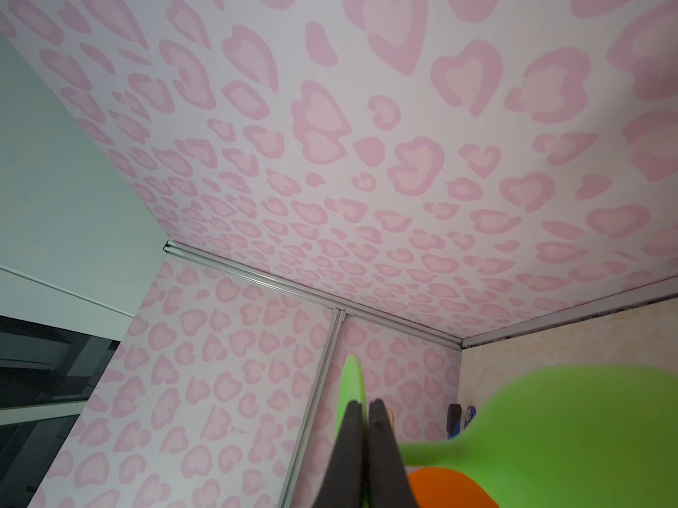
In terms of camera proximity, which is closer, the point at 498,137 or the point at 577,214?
the point at 498,137

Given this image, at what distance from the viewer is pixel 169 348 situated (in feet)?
2.730

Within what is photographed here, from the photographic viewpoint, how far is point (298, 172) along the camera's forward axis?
45.2 centimetres

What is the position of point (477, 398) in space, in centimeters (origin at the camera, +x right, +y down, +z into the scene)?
(35.1, 34.0, 68.5)

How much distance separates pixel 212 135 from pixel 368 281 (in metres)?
0.444

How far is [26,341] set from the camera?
7.431 ft

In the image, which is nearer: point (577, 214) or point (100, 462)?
point (577, 214)

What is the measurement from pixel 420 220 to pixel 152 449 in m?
0.838

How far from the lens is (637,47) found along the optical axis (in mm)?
187

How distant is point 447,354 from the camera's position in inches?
35.29

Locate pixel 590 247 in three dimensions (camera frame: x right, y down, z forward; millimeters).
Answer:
(345, -9, 360)

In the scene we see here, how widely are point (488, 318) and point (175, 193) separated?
0.776 m

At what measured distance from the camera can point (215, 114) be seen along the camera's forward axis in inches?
16.15

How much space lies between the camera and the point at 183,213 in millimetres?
727

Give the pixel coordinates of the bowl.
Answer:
[618,440]

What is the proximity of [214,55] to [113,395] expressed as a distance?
2.741 feet

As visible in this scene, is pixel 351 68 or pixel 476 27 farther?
pixel 351 68

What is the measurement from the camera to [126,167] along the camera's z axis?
2.039 ft
